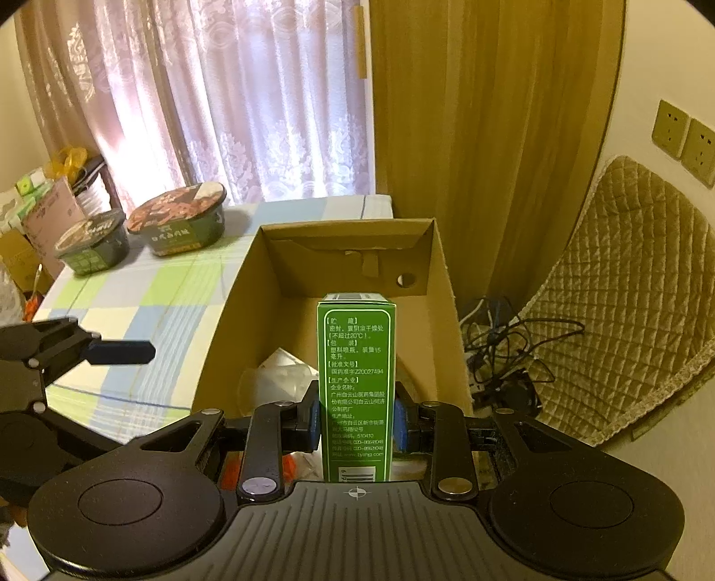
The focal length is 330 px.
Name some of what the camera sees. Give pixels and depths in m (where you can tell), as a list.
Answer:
- open cardboard box (440,286)
- green-and-white medicine box (356,389): 0.115 m

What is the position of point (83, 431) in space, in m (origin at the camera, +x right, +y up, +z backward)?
(-0.126, -0.056, -0.107)

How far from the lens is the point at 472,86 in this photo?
0.48m

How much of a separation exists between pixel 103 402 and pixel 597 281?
886 mm

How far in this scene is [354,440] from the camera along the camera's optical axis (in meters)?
0.12

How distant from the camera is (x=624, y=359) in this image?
0.44 meters

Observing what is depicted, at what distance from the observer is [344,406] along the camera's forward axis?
11.5cm

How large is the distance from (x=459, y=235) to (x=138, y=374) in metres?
0.70

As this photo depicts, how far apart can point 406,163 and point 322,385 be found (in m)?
0.59

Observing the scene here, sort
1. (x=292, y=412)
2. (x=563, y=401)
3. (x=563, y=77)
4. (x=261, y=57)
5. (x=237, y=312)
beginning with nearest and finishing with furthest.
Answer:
(x=292, y=412) → (x=237, y=312) → (x=563, y=77) → (x=563, y=401) → (x=261, y=57)

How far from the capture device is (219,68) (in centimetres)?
106.0

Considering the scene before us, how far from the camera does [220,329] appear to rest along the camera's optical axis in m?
0.29

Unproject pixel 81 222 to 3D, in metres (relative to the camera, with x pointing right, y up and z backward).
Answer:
(-0.637, 0.199, -0.550)

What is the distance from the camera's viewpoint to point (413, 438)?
0.311 feet

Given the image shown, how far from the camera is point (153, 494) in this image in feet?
0.15

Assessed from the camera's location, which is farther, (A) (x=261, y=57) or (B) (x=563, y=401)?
(A) (x=261, y=57)

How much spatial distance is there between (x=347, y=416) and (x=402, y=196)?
24.50 inches

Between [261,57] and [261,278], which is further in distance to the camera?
[261,57]
